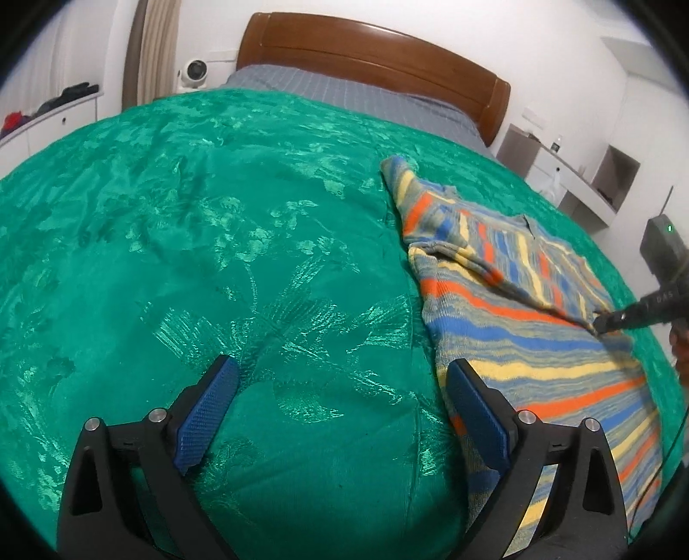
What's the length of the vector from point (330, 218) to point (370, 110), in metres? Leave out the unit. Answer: 1.133
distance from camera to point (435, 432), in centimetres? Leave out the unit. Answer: 9.0
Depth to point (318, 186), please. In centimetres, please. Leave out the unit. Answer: 21.9
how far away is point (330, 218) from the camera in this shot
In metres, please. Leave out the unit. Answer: 0.184
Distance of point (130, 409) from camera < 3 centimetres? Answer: no
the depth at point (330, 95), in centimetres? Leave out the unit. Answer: 100.7
